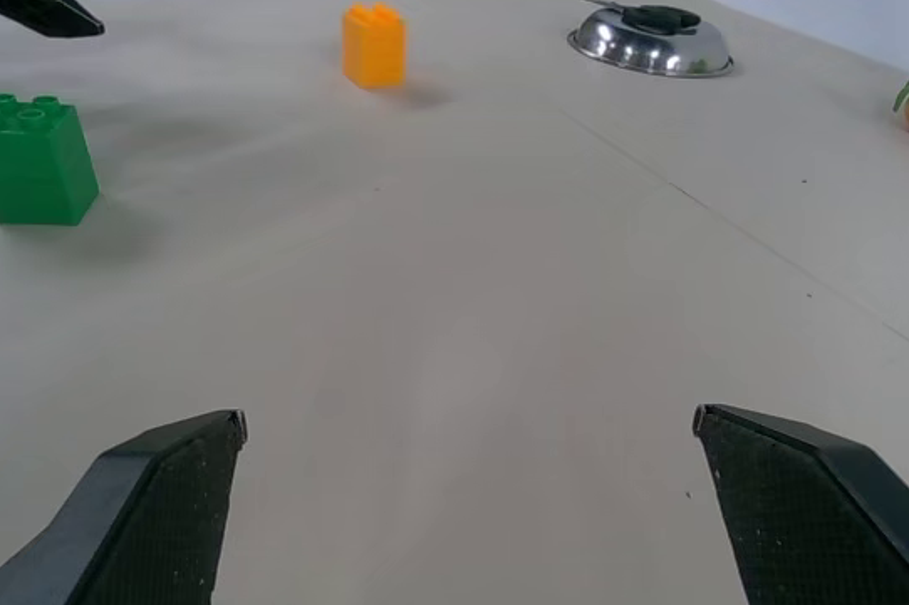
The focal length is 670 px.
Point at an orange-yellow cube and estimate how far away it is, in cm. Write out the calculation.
Position in the image: (373, 32)
Edges: (342, 46), (405, 46)
Size in pixels = 405 - 342 = 63 px
Actual size ≈ 4.2 cm
Depth = focal length × actual size / size in pixels = 670 × 4.2 / 63 = 44.7 cm
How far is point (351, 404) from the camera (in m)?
0.223
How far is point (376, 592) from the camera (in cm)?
17.0
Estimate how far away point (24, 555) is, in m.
0.061
